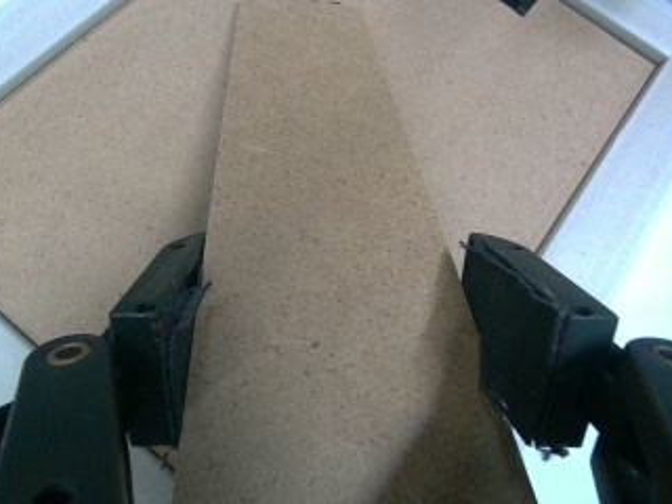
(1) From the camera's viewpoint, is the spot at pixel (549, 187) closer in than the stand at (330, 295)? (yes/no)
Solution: No.
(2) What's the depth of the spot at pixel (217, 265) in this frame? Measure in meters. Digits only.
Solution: 0.088
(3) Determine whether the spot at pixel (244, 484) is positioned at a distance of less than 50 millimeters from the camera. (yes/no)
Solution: No.
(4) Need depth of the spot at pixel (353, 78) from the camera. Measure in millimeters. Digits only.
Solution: 127
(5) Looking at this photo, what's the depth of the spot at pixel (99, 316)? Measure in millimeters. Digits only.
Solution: 129
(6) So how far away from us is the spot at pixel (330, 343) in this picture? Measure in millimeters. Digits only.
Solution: 82
